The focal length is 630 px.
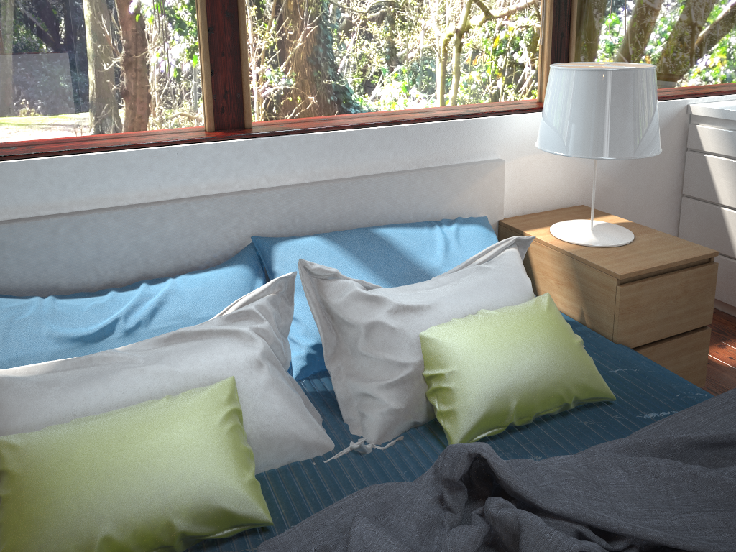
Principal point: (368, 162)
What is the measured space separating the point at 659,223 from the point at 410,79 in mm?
1383

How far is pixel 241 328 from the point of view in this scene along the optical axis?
4.91 feet

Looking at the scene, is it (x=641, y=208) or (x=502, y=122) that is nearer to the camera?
(x=502, y=122)

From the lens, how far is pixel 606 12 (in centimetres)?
263

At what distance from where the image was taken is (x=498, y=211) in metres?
2.36

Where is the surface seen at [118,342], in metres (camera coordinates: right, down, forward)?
(-0.61, 0.44, 1.54)

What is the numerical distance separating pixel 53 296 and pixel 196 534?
2.58ft

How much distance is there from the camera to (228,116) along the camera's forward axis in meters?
2.04

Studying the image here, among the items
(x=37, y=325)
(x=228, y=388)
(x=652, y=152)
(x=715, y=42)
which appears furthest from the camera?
(x=715, y=42)

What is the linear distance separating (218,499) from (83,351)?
1.84 ft

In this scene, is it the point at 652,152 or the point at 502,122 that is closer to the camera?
the point at 652,152

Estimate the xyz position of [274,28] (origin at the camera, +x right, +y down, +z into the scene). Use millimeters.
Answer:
(-305, -438, 2053)

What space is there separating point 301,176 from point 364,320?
24.4 inches

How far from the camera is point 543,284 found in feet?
7.12

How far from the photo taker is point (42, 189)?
1.72 meters

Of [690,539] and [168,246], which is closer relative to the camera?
[690,539]

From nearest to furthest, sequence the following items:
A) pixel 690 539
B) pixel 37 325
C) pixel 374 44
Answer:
pixel 690 539, pixel 37 325, pixel 374 44

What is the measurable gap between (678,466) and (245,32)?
160 cm

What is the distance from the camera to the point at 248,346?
4.83 ft

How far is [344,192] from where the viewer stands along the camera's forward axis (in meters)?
2.07

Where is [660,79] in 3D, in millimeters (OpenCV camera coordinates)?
(1322, -375, 2839)

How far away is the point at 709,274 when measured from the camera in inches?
79.3

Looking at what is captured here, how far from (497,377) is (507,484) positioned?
43cm
